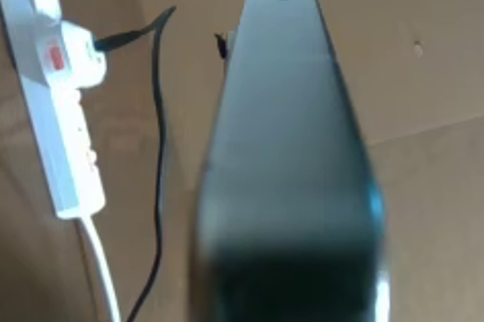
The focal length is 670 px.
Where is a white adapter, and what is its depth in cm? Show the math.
Position in the image: (58, 58)
Opposite edges: (26, 97), (103, 76)
Size in pixels = √((103 − 26)² + (97 − 76)²) = 80 px
Actual size ≈ 6.4 cm
Distance = focal length × actual size ÷ size in pixels = 670 × 6.4 ÷ 80 = 53.6 cm
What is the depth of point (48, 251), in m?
0.516
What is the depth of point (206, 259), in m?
0.050
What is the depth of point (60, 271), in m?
0.527
